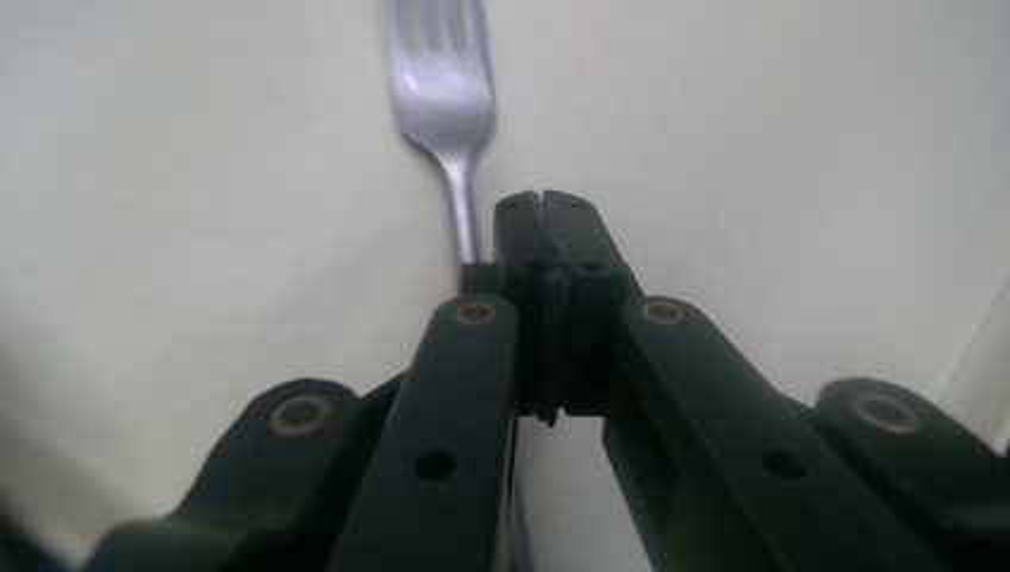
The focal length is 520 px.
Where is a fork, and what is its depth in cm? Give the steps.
Pixel: (446, 108)
Edges: (404, 135), (496, 122)
Span in the image = √((496 − 404)² + (135 − 122)²) = 93 px
Physical span ≈ 2.2 cm
Distance from the camera = focal length × physical span / span in the image = 520 × 2.2 / 93 = 12.3 cm
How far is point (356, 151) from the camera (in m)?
0.117
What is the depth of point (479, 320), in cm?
8.0
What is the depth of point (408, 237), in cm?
11.9
